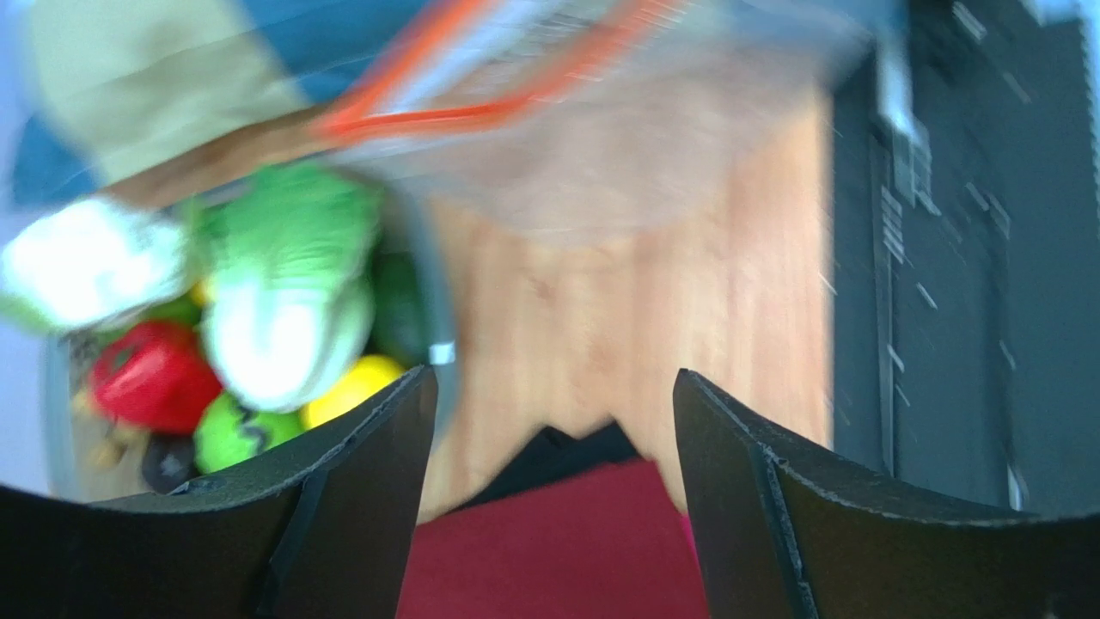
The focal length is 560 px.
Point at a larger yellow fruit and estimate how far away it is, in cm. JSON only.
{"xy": [375, 370], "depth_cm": 39.2}
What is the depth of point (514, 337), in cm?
43.5
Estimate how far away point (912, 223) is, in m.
0.371
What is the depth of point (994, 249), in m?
0.354
